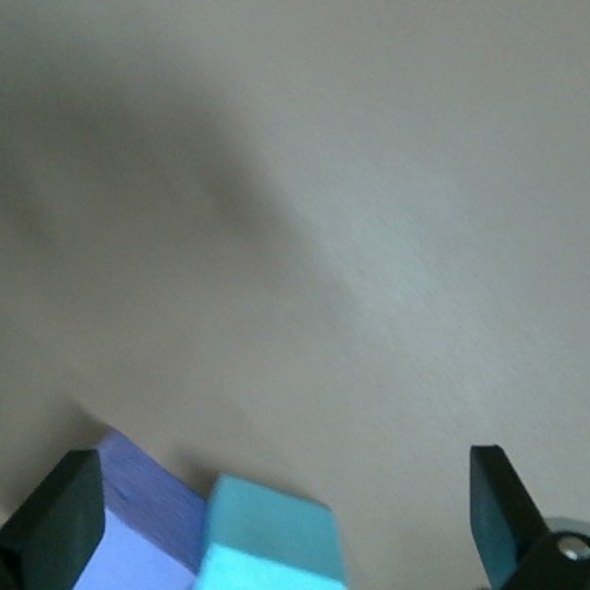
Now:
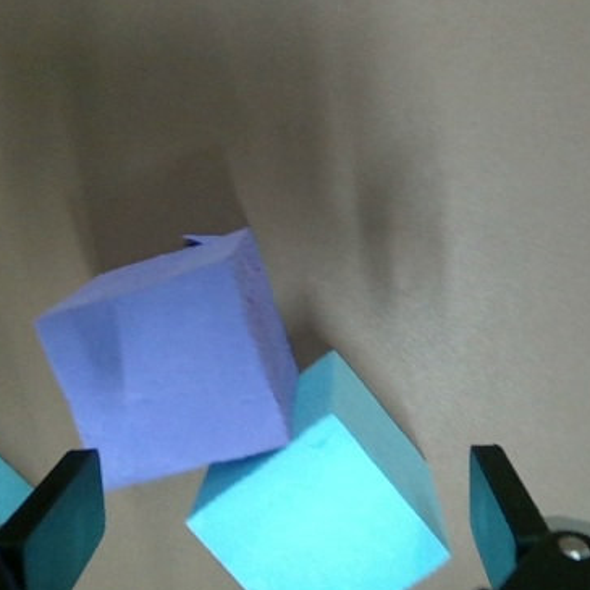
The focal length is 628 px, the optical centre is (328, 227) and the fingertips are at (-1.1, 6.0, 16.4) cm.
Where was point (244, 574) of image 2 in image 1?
out of view
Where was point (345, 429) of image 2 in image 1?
[229, 548]
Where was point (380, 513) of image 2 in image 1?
out of view
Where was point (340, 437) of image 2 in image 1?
[228, 555]
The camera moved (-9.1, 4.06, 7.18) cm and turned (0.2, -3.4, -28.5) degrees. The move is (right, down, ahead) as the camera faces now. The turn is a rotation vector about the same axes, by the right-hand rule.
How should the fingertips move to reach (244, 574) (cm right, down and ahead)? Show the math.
Same point in image 1: out of view, so can't triangulate
Depth ≈ 19.8 cm
Right of the camera ≈ -2.7 cm
Down from the camera ≈ 11.1 cm
Offset = (right, down, depth) - fingertips = (-2.7, 11.1, 19.8) - (-1.1, 6.0, 16.4) = (-1.6, 5.1, 3.4) cm
Between the fingers? no
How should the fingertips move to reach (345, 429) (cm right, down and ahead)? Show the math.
Same point in image 1: (229, 548)
Lens distortion: small
Without the rotation = (229, 548) rotated by (-0.2, 3.4, 28.5) degrees = (126, 470)
Parallax in x = 126 - 345 = -219 px
Pixels from centre = 126 - 328 = -202 px
Depth = (focal length * move right - pixels from centre * move ahead) / parallax = (628 * (-9.1) - (-202) * 7.18) / (-219) = (-5714.8 - (-1450.36)) / (-219) = -4264.44 / (-219) = 19.5 cm
Right of the camera = (x - centre x) * depth / focal length = (345 - 328) * 19.5 / 628 = 0.5 cm
Down from the camera = (y - centre y) * depth / focal length = (429 - 227) * 19.5 / 628 = 6.3 cm
Offset = (right, down, depth) - fingertips = (0.5, 6.3, 19.5) - (-1.1, 6.0, 16.4) = (1.6, 0.3, 3.1) cm
Between the fingers? no
